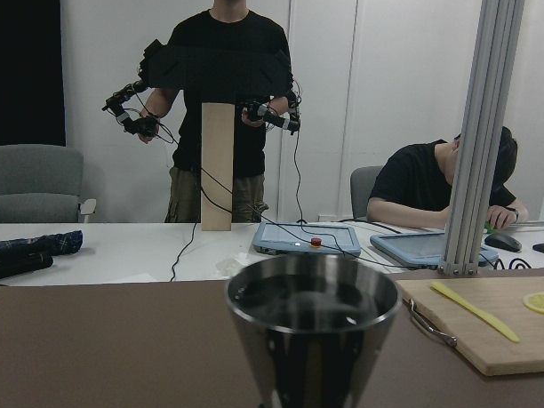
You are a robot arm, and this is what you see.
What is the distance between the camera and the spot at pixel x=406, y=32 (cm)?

Close to 263.7 centimeters.

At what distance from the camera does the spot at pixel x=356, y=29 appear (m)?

The depth is 2.554 meters.

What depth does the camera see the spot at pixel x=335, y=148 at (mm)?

It's about 2723 millimeters away.

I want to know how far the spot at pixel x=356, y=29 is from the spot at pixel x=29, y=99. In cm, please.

Straight line: 190.6 centimeters.

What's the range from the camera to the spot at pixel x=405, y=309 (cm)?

63.7 centimeters from the camera.

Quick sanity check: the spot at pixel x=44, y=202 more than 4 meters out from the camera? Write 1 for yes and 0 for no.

0

